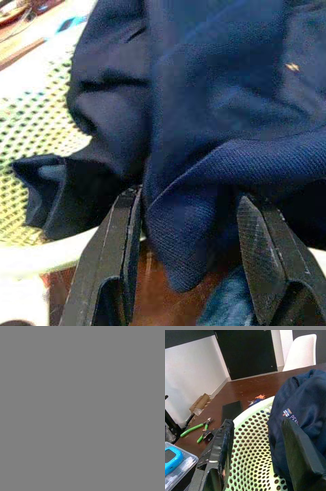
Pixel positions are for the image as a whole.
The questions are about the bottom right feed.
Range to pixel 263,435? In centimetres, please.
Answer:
approx. 29.9 centimetres
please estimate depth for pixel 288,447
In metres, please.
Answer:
approx. 0.092 metres
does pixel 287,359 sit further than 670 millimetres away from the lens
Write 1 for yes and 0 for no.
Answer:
1
